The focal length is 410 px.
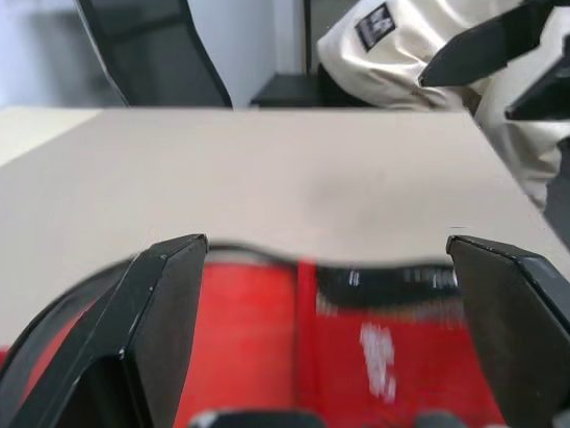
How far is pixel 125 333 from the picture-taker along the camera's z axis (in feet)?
0.202

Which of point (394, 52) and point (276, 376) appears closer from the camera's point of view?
point (276, 376)

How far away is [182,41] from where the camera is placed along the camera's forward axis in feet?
3.355

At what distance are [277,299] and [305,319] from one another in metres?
0.029

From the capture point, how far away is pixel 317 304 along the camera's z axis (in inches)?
9.90

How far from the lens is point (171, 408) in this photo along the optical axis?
2.89 inches

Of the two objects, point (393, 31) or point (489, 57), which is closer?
point (489, 57)

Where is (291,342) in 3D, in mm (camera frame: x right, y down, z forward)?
(4, 73, 236)

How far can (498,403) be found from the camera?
3.02 inches

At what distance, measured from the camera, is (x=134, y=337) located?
61mm

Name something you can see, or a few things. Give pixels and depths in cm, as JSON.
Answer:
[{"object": "red cloth", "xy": [255, 326], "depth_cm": 24.8}]

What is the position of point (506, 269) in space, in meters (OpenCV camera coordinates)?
(0.042, 0.010, 0.077)

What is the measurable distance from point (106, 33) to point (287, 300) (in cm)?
79.6

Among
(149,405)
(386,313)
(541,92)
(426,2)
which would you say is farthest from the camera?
(426,2)

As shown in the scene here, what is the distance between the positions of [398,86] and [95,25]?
2.026 ft

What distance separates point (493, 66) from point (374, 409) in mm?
186

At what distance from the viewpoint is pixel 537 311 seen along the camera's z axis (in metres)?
0.066

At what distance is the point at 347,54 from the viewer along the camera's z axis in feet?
2.850
